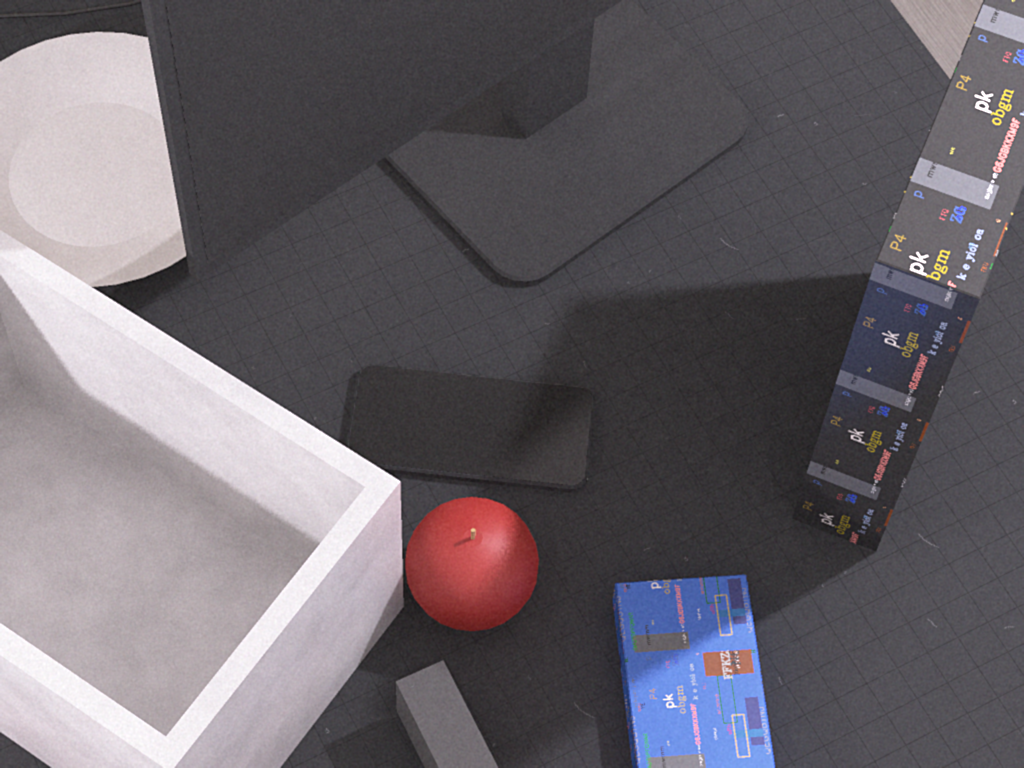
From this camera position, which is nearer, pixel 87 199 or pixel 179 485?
pixel 179 485

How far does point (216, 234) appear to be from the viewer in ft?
4.332

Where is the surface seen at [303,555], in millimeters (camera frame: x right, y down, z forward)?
(-126, 104, 1366)

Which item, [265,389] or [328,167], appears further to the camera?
[265,389]

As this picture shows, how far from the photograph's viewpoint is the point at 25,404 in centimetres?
142.7

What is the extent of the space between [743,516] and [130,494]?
1.251ft

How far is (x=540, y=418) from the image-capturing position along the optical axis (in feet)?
4.683

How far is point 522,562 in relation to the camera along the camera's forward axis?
52.00 inches

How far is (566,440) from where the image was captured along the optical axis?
1.420 m

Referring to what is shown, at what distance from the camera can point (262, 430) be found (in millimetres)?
1247

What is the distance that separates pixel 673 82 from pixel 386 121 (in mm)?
275

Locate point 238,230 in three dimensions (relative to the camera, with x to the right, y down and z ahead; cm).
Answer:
(-16.2, -9.1, 133.4)

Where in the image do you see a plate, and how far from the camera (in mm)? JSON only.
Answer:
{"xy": [88, 158], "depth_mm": 1518}

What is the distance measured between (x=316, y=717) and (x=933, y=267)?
457mm

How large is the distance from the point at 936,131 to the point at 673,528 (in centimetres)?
33.6

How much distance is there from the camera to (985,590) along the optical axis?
138.8cm

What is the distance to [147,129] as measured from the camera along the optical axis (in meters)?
1.531
